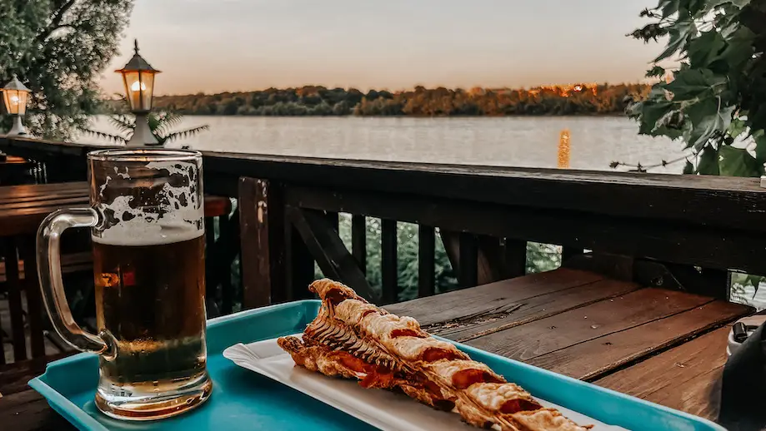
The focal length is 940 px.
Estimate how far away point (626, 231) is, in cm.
103.4
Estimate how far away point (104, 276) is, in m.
0.704
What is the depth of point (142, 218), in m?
0.702
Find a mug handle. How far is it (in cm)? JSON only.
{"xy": [57, 281], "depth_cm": 69.5}
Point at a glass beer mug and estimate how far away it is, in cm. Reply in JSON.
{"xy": [137, 281], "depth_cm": 70.0}
